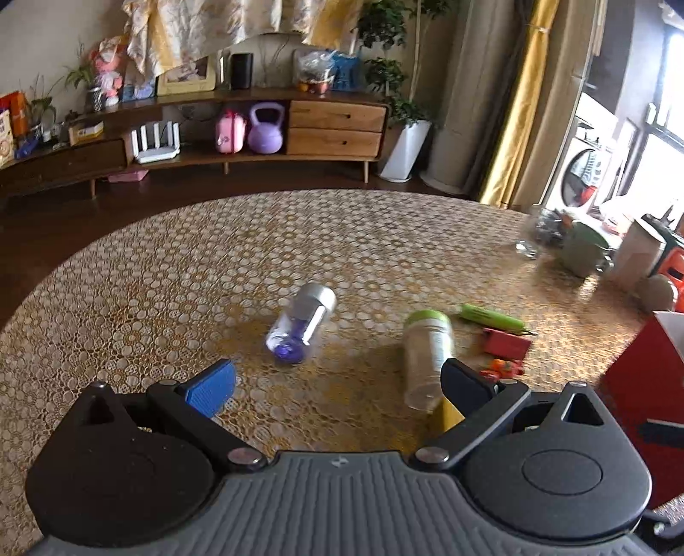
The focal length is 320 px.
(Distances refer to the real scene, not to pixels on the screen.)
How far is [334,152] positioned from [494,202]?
3.132 ft

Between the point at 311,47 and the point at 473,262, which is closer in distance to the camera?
the point at 473,262

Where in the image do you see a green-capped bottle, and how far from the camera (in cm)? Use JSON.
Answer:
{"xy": [428, 351], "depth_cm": 24.2}

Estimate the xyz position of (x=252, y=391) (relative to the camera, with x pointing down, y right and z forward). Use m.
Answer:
(0.086, -0.069, 0.241)

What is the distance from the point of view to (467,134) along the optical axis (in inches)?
62.20

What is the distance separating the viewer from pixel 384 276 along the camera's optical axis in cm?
37.3

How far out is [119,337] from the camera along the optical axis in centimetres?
25.2

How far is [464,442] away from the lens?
63 mm

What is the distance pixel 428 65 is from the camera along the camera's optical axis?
1471mm

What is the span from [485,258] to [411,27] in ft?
5.289

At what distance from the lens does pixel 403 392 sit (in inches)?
10.19

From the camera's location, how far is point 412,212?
0.511 meters

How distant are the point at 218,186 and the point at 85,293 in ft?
4.543

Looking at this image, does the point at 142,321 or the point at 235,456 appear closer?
the point at 235,456

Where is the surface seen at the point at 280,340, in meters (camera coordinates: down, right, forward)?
(0.046, -0.048, 0.256)

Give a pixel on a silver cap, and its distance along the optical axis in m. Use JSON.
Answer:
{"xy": [321, 293], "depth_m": 0.284}

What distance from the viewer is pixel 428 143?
183.0cm

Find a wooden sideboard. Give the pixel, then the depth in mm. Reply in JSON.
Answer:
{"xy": [335, 117], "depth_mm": 1440}

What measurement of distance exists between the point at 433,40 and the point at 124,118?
5.640ft

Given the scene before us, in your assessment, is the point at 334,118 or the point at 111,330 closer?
the point at 111,330
